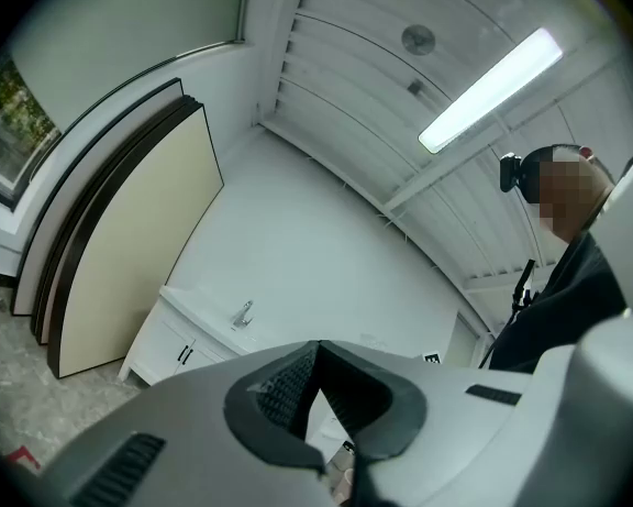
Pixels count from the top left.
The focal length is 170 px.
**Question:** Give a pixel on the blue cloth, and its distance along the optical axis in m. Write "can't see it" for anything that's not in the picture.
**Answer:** can't see it

**Question:** I'm trying to figure out if point 244,193 or the vanity is closer to the camera. Which? Tell me briefly. Write "can't see it" for anything that's not in the picture.
**Answer:** I'd say the vanity.

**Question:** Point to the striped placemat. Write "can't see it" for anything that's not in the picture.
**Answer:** can't see it

**Question:** the depth at point 384,261? Answer in m. Tell me briefly.
**Answer:** The depth is 2.01 meters.

